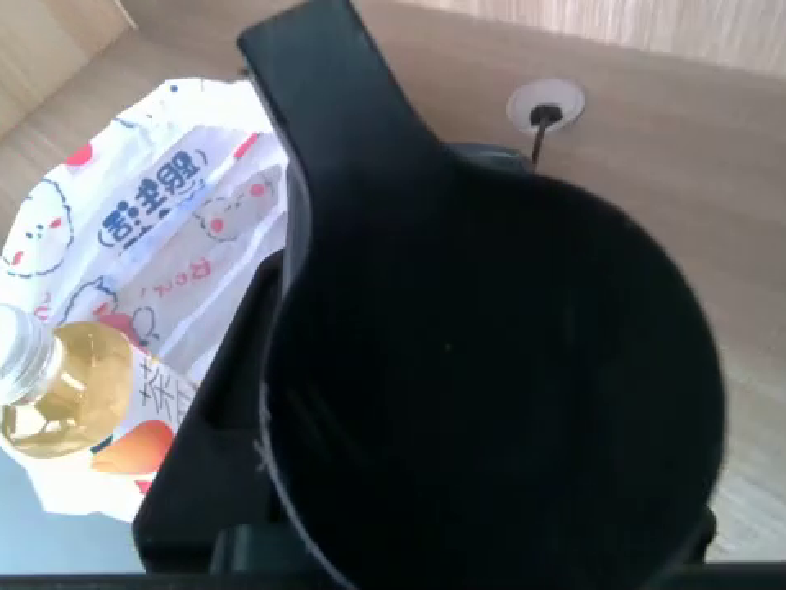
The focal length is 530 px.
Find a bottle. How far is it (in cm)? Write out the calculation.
Location: (82, 392)
Edges: (52, 456), (79, 323)
Size in pixels = √((79 - 52)² + (456 - 323)²) = 136 px
True size ≈ 6.1 cm
Distance from the camera = focal length · true size / size in pixels = 530 · 6.1 / 136 = 23.8 cm
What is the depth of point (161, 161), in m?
0.43
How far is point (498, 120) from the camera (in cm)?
43.1
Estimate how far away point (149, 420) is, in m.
0.26
